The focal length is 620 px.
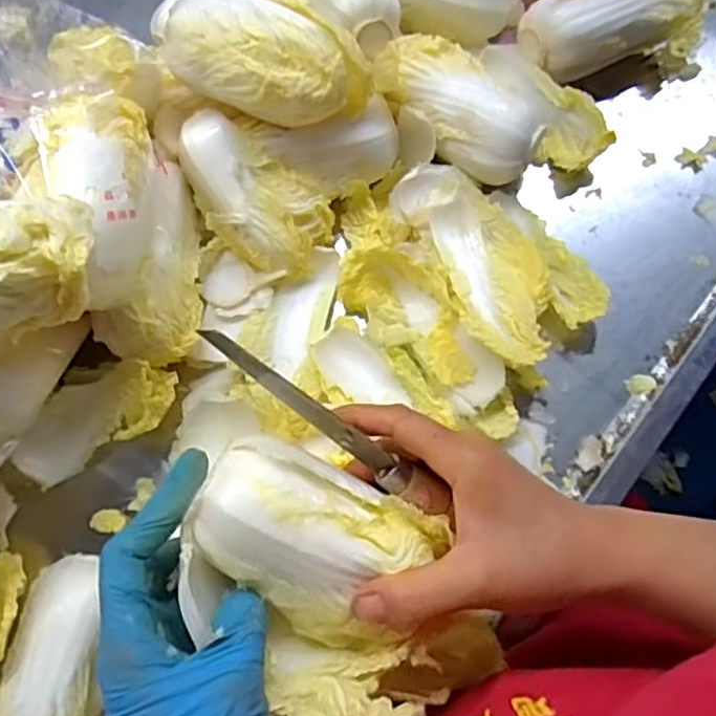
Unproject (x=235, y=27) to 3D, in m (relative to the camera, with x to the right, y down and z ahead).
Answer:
(-0.075, -0.203, 0.355)

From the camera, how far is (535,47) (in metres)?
0.451

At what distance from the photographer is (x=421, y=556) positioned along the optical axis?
0.944 feet

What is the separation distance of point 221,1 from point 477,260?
0.786 ft

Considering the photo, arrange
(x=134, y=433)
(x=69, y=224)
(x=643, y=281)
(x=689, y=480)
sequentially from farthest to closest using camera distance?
1. (x=689, y=480)
2. (x=643, y=281)
3. (x=134, y=433)
4. (x=69, y=224)

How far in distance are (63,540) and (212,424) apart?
6.55 inches

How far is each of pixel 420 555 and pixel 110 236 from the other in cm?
22.8

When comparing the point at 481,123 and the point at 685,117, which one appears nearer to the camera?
the point at 481,123

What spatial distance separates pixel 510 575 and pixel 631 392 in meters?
0.215

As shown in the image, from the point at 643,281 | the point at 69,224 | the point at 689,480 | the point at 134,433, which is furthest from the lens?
the point at 689,480

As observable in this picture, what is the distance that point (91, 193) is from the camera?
12.95 inches

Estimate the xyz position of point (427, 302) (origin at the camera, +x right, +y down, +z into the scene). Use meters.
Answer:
(0.049, -0.043, 0.437)

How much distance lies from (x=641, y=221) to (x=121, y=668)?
0.429 m

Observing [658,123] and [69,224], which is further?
[658,123]

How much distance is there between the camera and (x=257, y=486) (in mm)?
281

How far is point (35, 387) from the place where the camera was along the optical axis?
1.199ft

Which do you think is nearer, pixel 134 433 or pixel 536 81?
pixel 134 433

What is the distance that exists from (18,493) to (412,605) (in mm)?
278

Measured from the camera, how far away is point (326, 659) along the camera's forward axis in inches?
11.94

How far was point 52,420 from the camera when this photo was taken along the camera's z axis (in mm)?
413

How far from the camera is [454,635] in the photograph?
1.135 feet

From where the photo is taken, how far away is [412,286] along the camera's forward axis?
0.437 m

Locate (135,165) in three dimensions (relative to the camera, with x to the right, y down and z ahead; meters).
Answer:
(-0.130, -0.116, 0.355)
